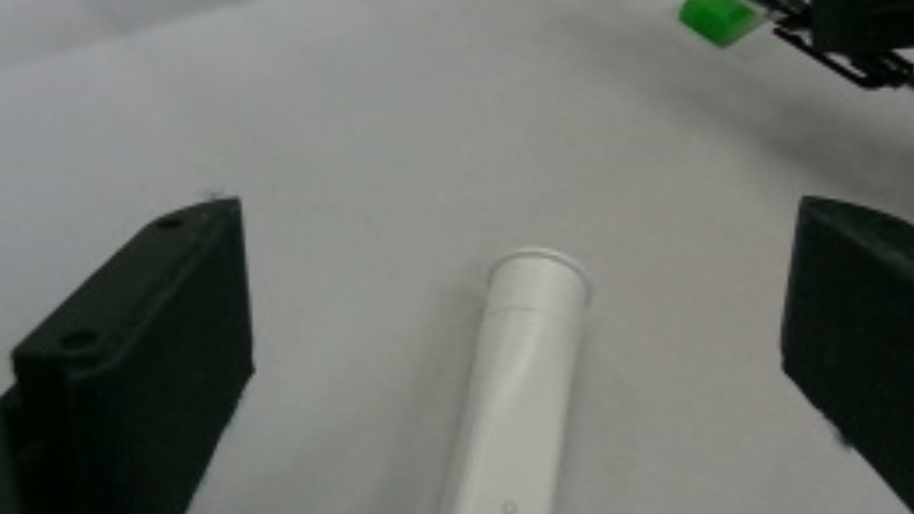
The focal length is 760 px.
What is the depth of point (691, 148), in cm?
27.9
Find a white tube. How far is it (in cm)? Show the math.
Position in the image: (509, 435)
Edges: (463, 424), (563, 440)
Size in pixels = sqrt((563 - 463)^2 + (440 - 424)^2) = 101 px
Actual size ≈ 2.1 cm
Depth = focal length * actual size / size in pixels = 760 * 2.1 / 101 = 15.8 cm
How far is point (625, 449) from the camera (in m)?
0.18
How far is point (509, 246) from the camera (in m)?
0.22
